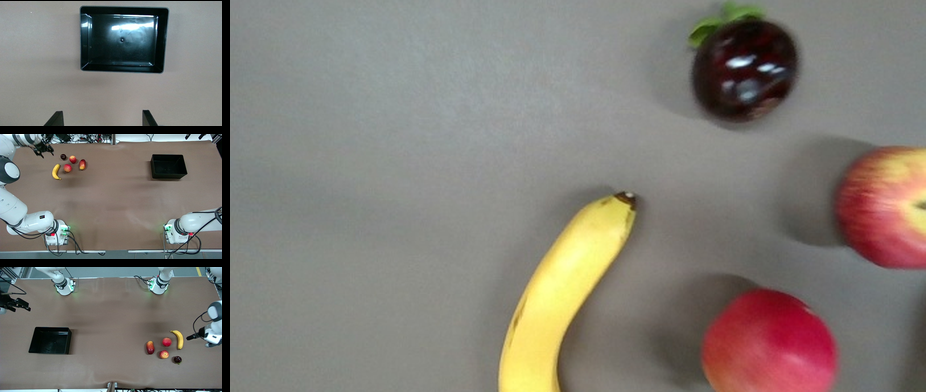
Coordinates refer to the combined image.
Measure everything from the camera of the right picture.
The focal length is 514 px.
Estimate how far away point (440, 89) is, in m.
0.330
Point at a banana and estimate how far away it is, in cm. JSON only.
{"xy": [555, 333], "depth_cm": 32.2}
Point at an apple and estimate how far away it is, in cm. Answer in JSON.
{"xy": [911, 204], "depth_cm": 27.7}
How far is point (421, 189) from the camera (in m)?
0.341
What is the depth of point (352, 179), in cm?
34.0
